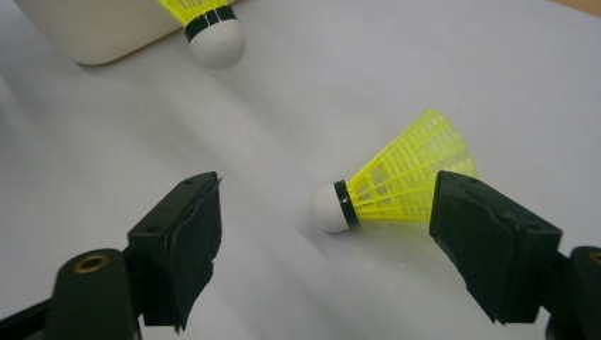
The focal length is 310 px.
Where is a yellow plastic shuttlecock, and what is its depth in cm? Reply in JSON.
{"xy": [387, 194], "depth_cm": 15.0}
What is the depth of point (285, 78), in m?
0.248
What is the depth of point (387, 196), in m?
0.149
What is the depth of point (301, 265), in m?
0.167
